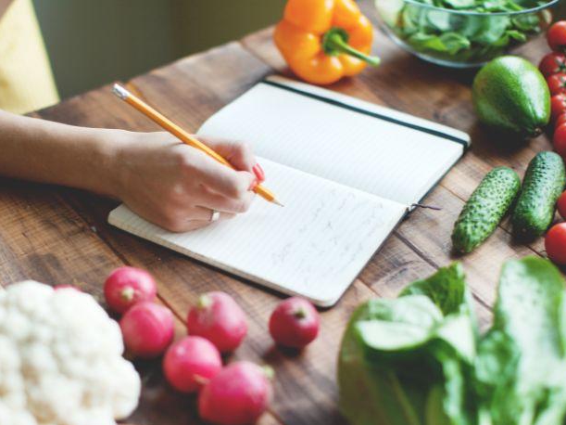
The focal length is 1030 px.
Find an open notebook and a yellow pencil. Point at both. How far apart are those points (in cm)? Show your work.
Open notebook: at (315, 186), depth ≈ 75.1 cm
Yellow pencil: at (181, 134), depth ≈ 73.2 cm
Offset in the image plane ≈ 10.3 cm
Depth offset = 75.1 - 73.2 = 1.9 cm
Straight-line distance = sqrt(offset in the image plane^2 + depth offset^2) = sqrt(10.3^2 + 1.9^2) = 10.5 cm
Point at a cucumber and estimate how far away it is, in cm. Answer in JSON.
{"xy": [485, 209], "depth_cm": 72.1}
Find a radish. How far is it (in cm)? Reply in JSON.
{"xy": [235, 395], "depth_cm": 60.4}
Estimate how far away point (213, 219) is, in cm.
73.1
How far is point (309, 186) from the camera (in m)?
0.751
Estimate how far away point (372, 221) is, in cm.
72.4
